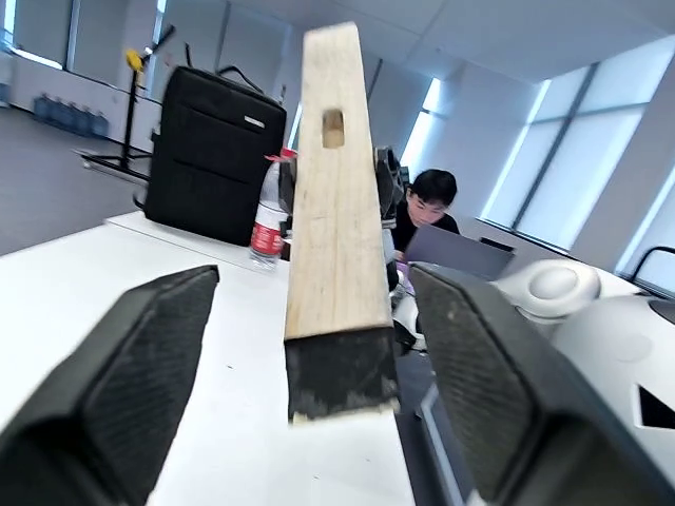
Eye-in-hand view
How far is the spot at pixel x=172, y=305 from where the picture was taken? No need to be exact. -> Around 7 cm.
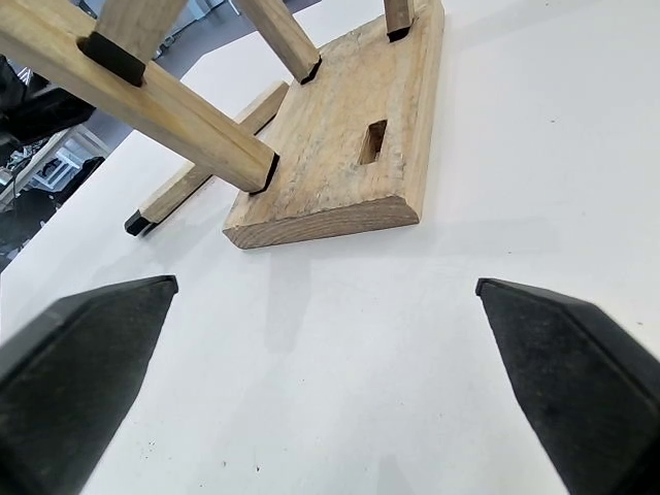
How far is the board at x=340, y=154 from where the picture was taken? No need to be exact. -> Around 19 cm.
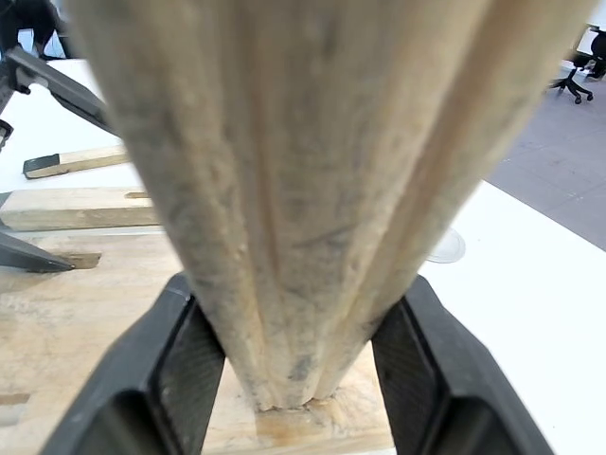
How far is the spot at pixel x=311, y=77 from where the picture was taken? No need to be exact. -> Around 3 cm.
